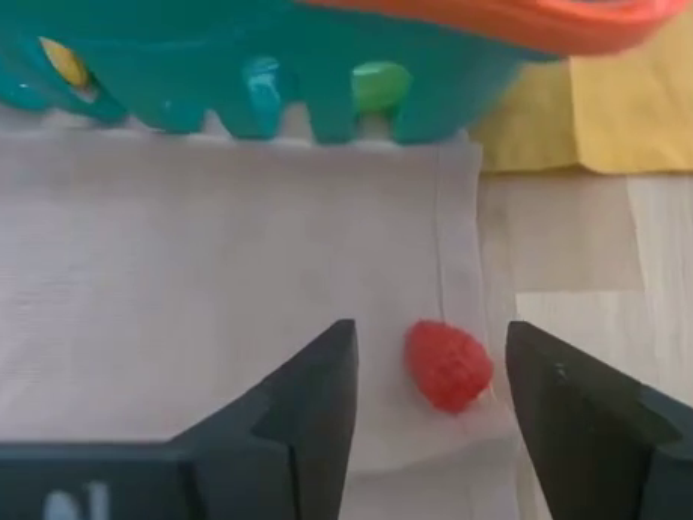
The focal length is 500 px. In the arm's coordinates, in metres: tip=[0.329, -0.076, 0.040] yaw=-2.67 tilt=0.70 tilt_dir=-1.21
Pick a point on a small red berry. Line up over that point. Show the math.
Small red berry: at (449, 367)
Where the gripper would land: (396, 380)
Gap right in the image ≈ 0.013 m
Gap up in the image ≈ 0.002 m
Image right, in the arm's axes = (cos(yaw), sin(yaw)) = (cos(-2.67), sin(-2.67)) = (-0.891, -0.454)
Image up, in the arm's axes = (-sin(yaw), cos(yaw)) = (0.454, -0.891)
Move = gap right * image right + gap up * image up = 0.013 * (-0.891, -0.454) + 0.002 * (0.454, -0.891) = (-0.011, -0.008) m
Target = tip + move = (0.329, -0.076) + (-0.011, -0.008) = (0.318, -0.084) m
Length of the move = sqrt((-0.011)^2 + (-0.008)^2) = 0.014 m
Already lined up (within 0.02 m)? 0.014 < 0.02, so yes
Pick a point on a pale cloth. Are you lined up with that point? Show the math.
Pale cloth: at (124, 272)
Where the gripper would land: (396, 380)
Gap right in the image ≈ -0.087 m
Gap up in the image ≈ 0.033 m
Image right, in the arm's axes = (cos(yaw), sin(yaw)) = (cos(-2.67), sin(-2.67)) = (-0.891, -0.454)
Image up, in the arm's axes = (-sin(yaw), cos(yaw)) = (0.454, -0.891)
Move = gap right * image right + gap up * image up = -0.087 * (-0.891, -0.454) + 0.033 * (0.454, -0.891) = (0.092, 0.010) m
Target = tip + move = (0.329, -0.076) + (0.092, 0.010) = (0.421, -0.066) m
Length of the move = sqrt(0.092^2 + 0.010^2) = 0.093 m
Lined up (within 0.02 m)? 0.093 >= 0.02, so no
